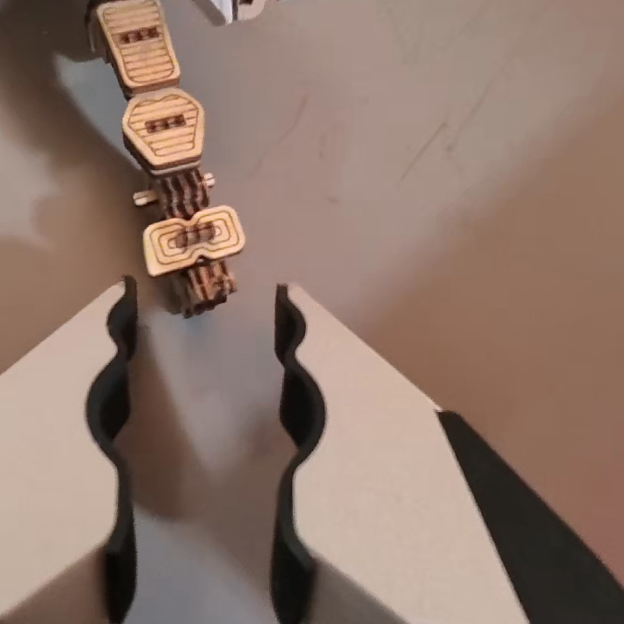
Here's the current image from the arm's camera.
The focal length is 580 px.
more distant of the wooden model at (x=167, y=139) / the surface at (x=299, y=105): The surface at (x=299, y=105)
more distant: the surface at (x=617, y=610) or the surface at (x=304, y=269): The surface at (x=304, y=269)
the surface at (x=249, y=165) camera depth: 17.8 cm
sensor-to-surface at (x=75, y=22) distance: 17.4 cm
the surface at (x=589, y=386) distance to camera: 19.1 cm
the surface at (x=9, y=246) depth from viewpoint: 15.2 cm
Euclidean distance the surface at (x=617, y=610) to the wooden model at (x=167, y=139): 11.6 cm
